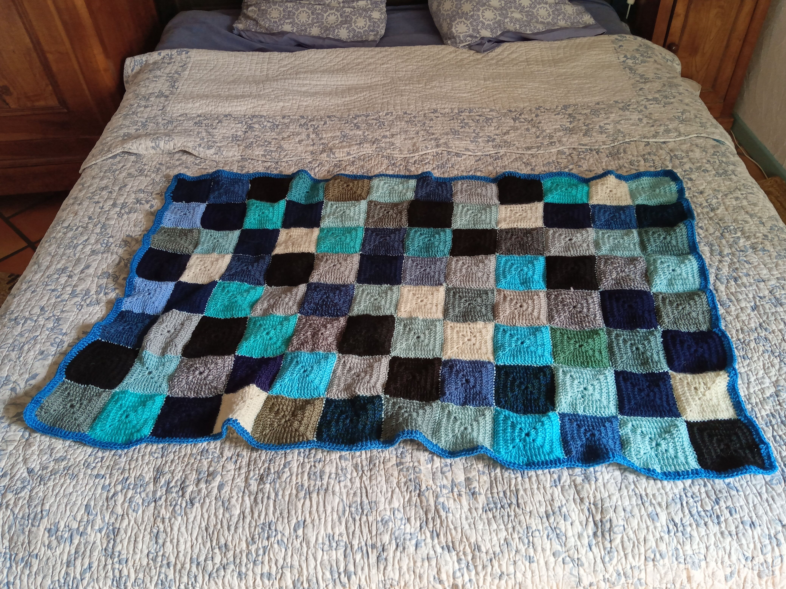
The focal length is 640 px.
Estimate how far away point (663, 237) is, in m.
1.356
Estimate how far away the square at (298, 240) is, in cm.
146.6
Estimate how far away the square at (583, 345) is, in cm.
116.8
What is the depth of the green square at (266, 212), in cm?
155.6
